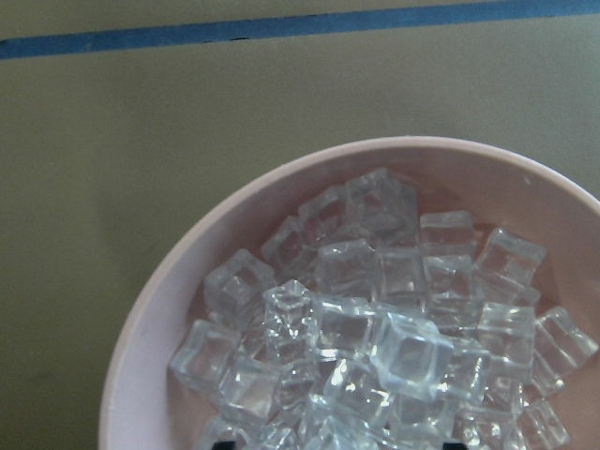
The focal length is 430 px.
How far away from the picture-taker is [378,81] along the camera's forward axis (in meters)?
0.23

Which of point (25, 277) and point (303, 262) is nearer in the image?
point (303, 262)

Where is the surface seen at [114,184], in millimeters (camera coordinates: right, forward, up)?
(-98, 229, 21)

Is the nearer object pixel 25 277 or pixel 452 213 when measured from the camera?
pixel 452 213

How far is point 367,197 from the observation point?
0.17m

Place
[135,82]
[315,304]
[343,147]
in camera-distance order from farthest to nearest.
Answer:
1. [135,82]
2. [315,304]
3. [343,147]

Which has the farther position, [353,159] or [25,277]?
[25,277]

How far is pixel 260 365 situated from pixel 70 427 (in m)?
0.13

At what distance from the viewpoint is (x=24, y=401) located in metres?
0.23

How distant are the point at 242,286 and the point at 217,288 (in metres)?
0.01

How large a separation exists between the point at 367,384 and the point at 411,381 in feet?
0.08

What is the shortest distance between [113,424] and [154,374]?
28 millimetres

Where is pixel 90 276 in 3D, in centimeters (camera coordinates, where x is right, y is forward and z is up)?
(-11.2, 23.1, -2.8)

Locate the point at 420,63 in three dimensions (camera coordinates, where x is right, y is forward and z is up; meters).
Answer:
(0.065, 0.236, 0.087)

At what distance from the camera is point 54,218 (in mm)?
228

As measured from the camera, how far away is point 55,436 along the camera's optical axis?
0.766 feet

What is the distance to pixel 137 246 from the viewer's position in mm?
232

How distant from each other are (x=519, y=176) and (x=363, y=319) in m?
0.08

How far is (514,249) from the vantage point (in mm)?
188

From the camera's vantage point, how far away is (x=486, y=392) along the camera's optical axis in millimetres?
184

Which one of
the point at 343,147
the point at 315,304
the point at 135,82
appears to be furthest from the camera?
the point at 135,82

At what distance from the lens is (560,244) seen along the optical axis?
172 mm

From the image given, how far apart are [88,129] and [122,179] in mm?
31
